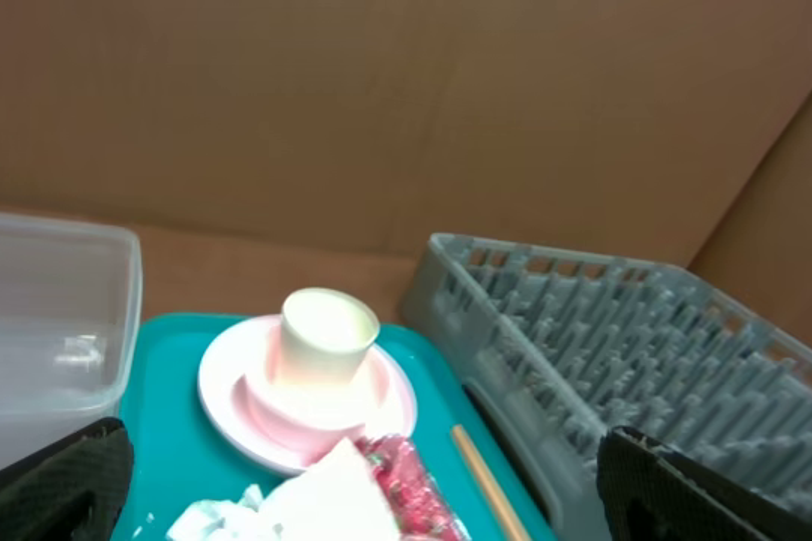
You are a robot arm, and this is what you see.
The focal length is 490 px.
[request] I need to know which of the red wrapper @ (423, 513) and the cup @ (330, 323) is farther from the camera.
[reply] the cup
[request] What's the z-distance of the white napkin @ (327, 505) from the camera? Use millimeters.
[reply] roughly 305 millimeters
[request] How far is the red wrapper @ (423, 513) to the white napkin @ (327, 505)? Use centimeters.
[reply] roughly 6.4 centimeters
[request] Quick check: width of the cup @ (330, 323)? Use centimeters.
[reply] roughly 6.7 centimeters
